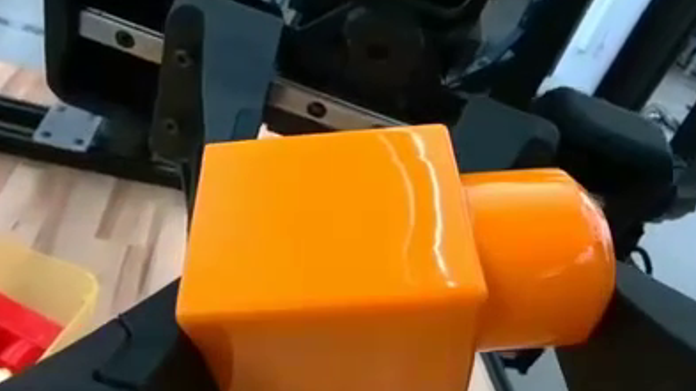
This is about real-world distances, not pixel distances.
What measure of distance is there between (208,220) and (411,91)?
105 mm

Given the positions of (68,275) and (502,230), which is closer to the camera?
(502,230)

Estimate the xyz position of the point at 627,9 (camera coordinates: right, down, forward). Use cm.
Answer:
(180.8, -120.4, 366.3)

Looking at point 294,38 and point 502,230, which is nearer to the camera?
point 502,230

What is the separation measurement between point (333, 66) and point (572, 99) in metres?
0.07

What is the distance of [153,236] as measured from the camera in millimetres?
524

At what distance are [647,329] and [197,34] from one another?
12.1 cm

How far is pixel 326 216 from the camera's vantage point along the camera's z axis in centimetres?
7.9

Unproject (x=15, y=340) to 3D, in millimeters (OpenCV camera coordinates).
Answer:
(-208, 90, 357)

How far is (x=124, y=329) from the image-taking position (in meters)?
0.07

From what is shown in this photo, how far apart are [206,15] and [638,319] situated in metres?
0.12

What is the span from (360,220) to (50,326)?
35.8 centimetres

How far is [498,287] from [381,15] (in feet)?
0.34

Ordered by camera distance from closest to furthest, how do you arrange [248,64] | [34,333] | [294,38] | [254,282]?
[254,282], [248,64], [294,38], [34,333]

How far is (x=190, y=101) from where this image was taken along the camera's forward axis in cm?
15.6

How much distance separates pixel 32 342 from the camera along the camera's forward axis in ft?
1.17

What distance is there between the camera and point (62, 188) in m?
0.53

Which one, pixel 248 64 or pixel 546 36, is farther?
pixel 546 36

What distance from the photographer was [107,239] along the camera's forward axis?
1.635 ft

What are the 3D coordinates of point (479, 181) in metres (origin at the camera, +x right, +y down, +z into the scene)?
(0.019, -0.002, 0.086)

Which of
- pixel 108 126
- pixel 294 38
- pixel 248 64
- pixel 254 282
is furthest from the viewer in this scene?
pixel 108 126

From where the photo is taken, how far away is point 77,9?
6.27 inches

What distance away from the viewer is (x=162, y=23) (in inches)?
6.51
